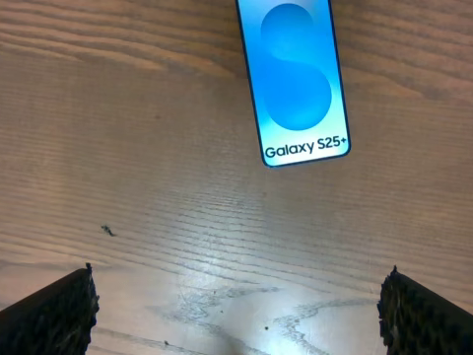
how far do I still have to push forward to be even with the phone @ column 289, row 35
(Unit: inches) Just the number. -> 8.3
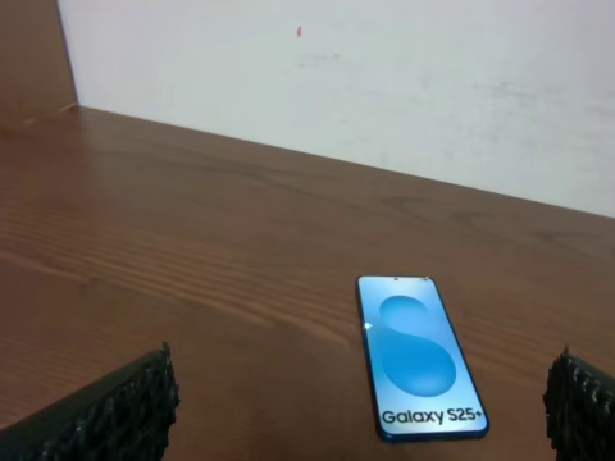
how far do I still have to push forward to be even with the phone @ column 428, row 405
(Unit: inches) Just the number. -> 4.9
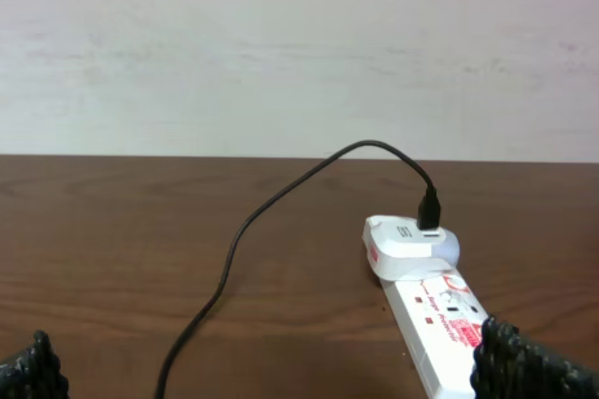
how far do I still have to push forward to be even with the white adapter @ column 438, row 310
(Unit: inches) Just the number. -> 7.3
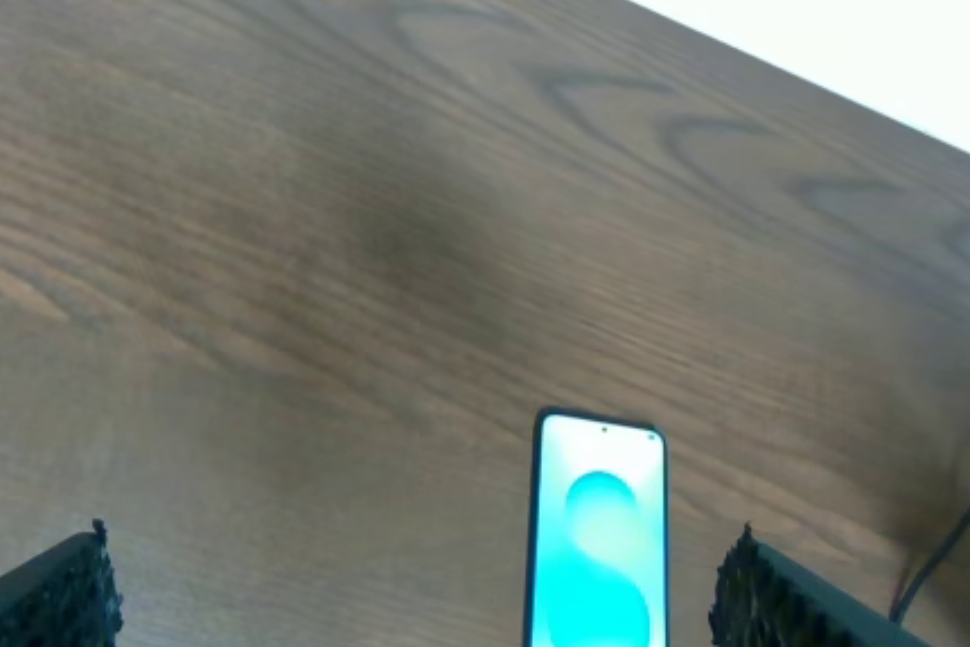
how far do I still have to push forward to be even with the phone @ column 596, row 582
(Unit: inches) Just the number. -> 7.9
